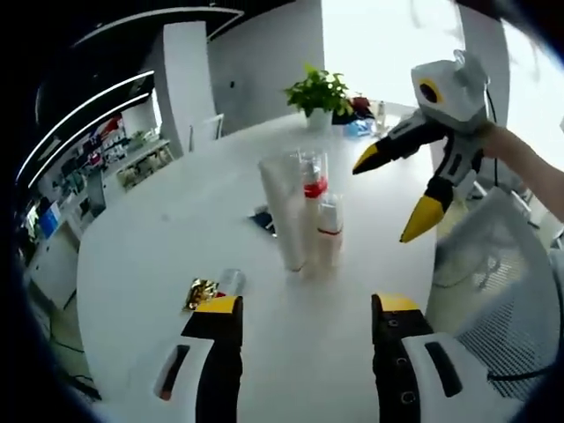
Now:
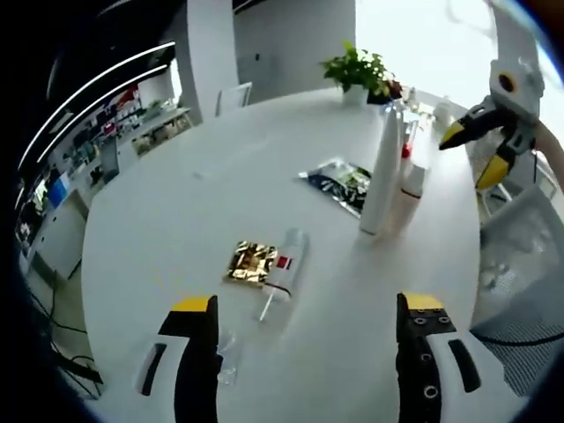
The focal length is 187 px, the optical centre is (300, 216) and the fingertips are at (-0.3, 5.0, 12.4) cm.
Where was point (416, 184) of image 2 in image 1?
[330, 222]
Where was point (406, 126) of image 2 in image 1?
[315, 165]
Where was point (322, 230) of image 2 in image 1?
[258, 268]
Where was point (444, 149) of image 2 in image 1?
[360, 173]
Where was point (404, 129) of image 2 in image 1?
[312, 169]
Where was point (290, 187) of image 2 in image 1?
[238, 227]
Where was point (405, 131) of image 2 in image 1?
[314, 170]
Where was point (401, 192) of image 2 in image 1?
[317, 231]
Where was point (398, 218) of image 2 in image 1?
[323, 253]
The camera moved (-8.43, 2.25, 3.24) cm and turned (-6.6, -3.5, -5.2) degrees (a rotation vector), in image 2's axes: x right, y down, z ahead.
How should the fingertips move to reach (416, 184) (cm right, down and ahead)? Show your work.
Same point in image 1: (330, 222)
Lens distortion: too large to triangulate
Depth ~ 18.1 cm
Right of the camera ~ 13.2 cm
Down from the camera ~ -3.7 cm
Offset = (right, down, depth) - fingertips = (13.2, -3.7, 18.1) - (-0.3, 5.0, 12.4) = (13.5, -8.7, 5.7) cm
Would the fingertips close on that exact spot? no
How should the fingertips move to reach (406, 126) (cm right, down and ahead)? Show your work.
Same point in image 1: (315, 165)
Lens distortion: too large to triangulate
Depth ~ 16.5 cm
Right of the camera ~ 11.8 cm
Down from the camera ~ -10.0 cm
Offset = (right, down, depth) - fingertips = (11.8, -10.0, 16.5) - (-0.3, 5.0, 12.4) = (12.1, -15.0, 4.1) cm
Would the fingertips close on that exact spot? no
